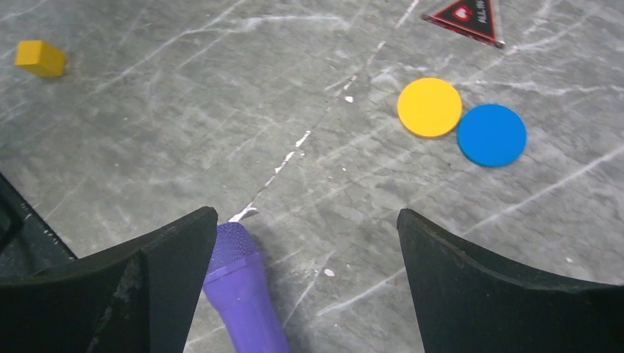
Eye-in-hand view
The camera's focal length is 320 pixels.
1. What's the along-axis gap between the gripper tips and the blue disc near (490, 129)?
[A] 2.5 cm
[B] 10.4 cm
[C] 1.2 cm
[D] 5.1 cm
[B]
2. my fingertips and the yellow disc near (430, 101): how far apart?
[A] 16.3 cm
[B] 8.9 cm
[A]
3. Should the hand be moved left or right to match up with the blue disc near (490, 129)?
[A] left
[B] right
[B]
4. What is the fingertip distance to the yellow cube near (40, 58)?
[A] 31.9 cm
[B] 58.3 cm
[A]
